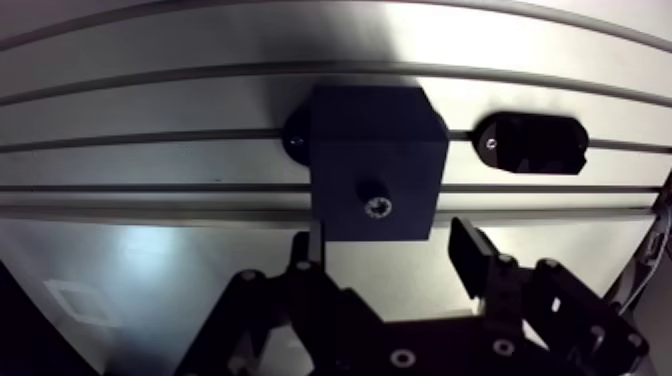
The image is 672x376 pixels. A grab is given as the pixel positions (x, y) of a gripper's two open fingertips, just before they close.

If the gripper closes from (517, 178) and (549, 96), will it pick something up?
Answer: Yes

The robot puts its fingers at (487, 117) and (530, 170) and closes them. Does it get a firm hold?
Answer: No

